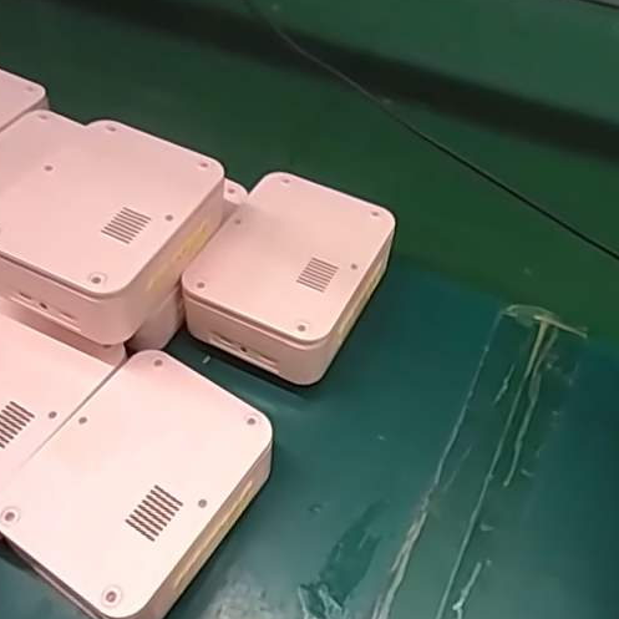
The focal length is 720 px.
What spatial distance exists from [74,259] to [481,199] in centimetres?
31.5

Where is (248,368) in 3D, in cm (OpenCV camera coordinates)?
(-3.9, 3.7, 45.5)

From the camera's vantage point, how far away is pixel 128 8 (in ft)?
3.453

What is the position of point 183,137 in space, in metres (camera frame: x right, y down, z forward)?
(-0.211, -0.288, 1.186)

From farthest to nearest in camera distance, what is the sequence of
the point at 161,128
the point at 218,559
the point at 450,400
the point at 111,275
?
the point at 161,128
the point at 450,400
the point at 218,559
the point at 111,275

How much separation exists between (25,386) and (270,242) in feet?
0.554

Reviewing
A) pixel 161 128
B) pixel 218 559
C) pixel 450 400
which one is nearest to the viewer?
pixel 218 559

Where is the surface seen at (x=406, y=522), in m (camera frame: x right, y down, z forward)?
(0.055, 0.120, 0.413)

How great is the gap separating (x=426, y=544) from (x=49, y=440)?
21.5 cm

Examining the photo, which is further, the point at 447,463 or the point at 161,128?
the point at 161,128

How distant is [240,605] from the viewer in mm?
392

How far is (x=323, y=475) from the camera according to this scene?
429 millimetres

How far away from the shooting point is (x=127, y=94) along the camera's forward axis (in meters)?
1.102

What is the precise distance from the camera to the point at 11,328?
1.415 ft

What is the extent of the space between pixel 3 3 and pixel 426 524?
833 millimetres

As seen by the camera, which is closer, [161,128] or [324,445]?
[324,445]

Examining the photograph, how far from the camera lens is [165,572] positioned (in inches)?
13.60

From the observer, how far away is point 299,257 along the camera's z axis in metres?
0.444

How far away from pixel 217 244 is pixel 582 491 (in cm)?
25.9

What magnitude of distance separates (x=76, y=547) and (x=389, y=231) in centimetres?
26.1

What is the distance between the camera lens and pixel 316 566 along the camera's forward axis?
0.402 meters

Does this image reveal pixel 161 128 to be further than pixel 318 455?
Yes

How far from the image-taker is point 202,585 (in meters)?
0.405
